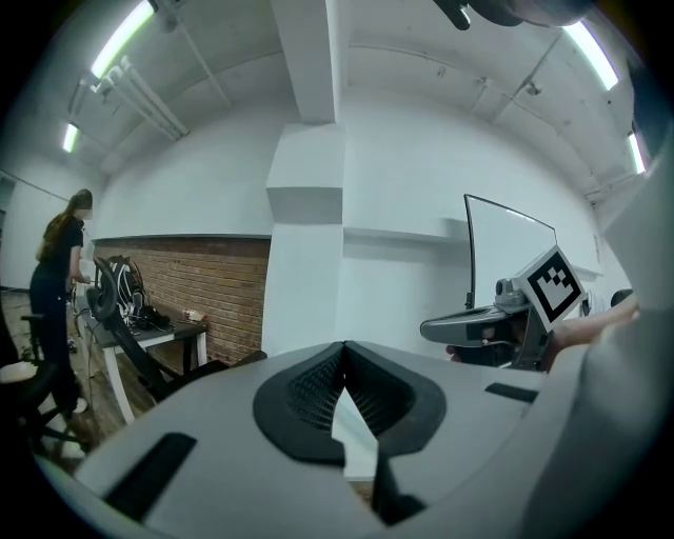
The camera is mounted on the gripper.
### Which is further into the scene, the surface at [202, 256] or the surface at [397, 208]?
surface at [202, 256]

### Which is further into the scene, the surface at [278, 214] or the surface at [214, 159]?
surface at [214, 159]

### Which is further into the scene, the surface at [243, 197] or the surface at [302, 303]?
surface at [243, 197]

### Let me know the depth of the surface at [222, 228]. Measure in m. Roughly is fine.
0.96

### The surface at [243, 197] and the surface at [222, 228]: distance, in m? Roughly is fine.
0.27

